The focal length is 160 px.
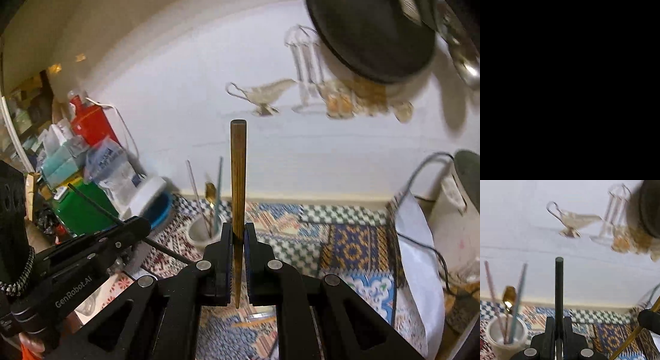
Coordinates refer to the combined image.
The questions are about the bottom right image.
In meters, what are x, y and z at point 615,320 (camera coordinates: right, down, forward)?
(0.167, 0.179, 0.531)

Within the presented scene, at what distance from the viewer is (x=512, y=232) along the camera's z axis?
0.35 metres

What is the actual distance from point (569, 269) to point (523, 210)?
0.651ft

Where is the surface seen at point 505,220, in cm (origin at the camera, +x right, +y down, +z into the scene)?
(-14.9, -11.8, 33.5)

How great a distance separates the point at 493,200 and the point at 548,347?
340 millimetres

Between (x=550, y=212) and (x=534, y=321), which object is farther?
(x=534, y=321)

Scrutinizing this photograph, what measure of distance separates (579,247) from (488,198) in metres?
0.26

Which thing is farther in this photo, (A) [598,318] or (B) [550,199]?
(A) [598,318]

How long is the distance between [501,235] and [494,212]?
0.196ft

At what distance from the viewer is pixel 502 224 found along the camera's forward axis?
33.9cm

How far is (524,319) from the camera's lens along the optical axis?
17.48 inches

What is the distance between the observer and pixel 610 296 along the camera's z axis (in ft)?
1.71

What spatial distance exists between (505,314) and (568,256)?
0.708 feet

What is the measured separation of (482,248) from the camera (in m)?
0.36

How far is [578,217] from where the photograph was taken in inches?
14.21

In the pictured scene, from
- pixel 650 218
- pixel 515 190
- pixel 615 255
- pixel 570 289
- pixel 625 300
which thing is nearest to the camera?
pixel 515 190

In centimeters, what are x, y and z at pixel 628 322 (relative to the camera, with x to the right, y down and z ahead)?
(21.5, 18.8, 52.7)

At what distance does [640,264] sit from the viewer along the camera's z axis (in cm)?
46.5

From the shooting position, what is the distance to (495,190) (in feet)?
0.96

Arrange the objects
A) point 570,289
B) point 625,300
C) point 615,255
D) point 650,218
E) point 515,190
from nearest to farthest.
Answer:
point 515,190 → point 650,218 → point 615,255 → point 570,289 → point 625,300

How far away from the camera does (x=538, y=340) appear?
9.1 centimetres

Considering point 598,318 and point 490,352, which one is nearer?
point 490,352

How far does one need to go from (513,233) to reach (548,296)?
21.9 cm
